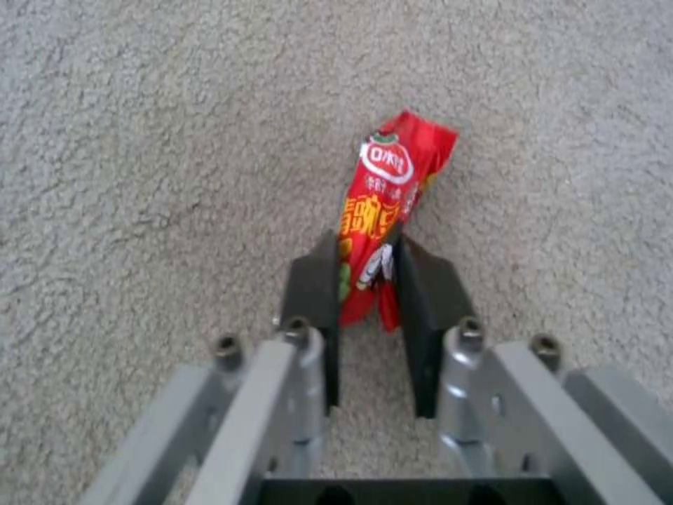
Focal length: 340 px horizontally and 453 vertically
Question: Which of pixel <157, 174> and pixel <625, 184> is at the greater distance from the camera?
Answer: pixel <625, 184>

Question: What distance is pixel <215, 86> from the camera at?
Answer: roughly 14.3 cm

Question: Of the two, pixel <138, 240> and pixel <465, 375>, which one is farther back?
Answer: pixel <138, 240>

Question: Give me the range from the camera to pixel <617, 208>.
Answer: roughly 15.2 cm

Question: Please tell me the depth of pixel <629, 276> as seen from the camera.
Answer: roughly 14.6 cm

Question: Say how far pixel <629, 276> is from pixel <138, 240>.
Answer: roughly 20.2 cm

